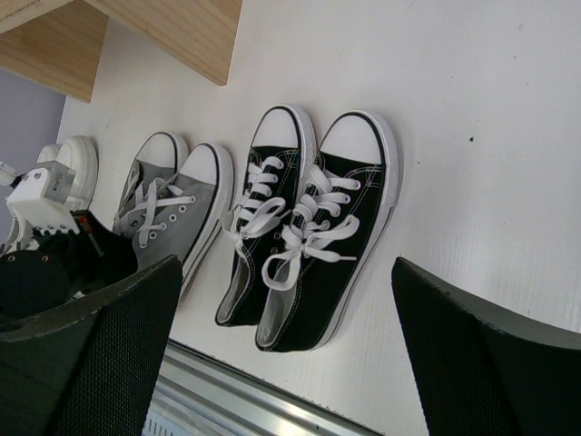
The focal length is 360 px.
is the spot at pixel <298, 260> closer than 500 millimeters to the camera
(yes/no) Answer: yes
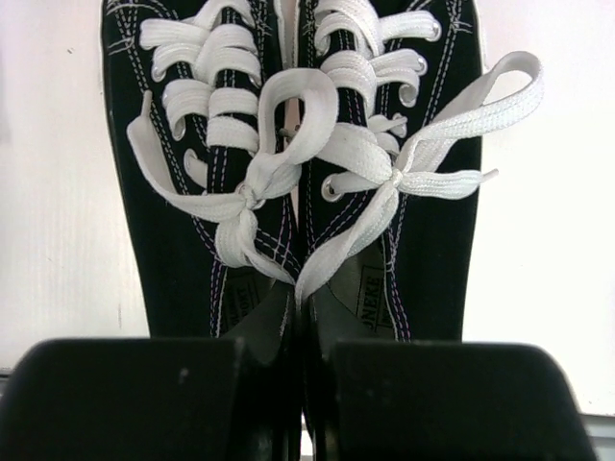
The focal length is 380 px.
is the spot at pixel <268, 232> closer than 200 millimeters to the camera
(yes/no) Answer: yes
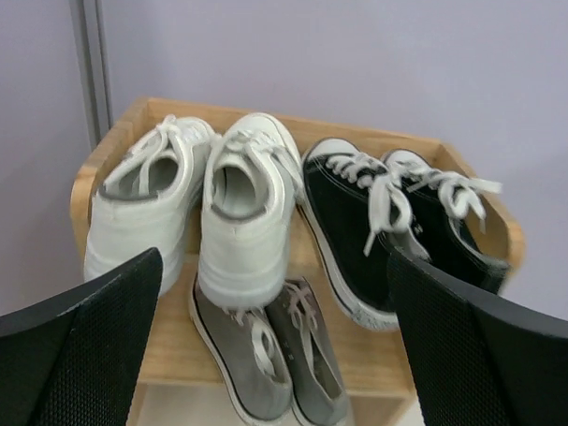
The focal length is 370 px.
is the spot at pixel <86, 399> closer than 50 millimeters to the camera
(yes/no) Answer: no
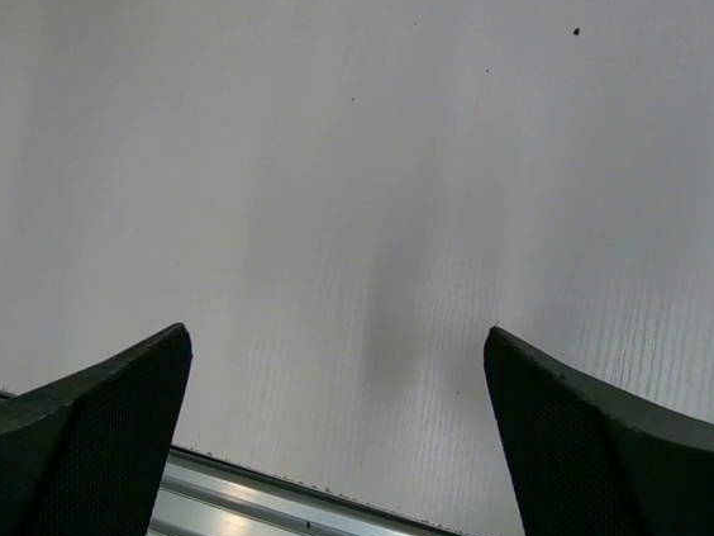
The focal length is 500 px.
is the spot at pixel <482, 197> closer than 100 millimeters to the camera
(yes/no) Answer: no
